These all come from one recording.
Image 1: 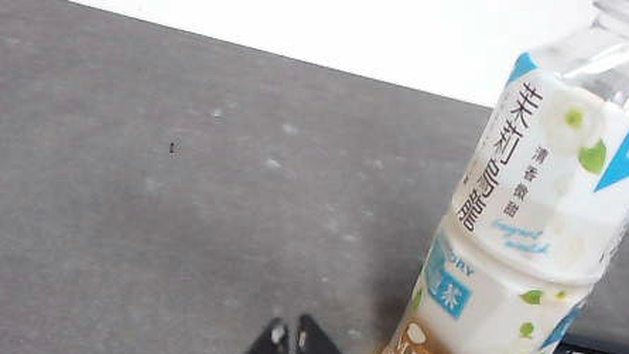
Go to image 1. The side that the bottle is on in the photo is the right.
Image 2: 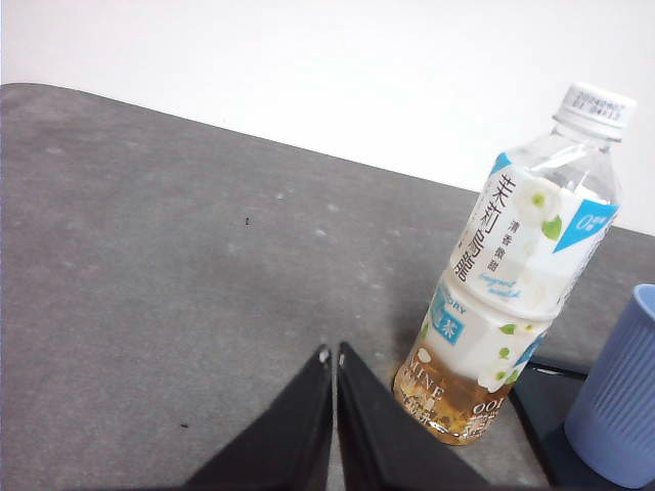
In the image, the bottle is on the right.
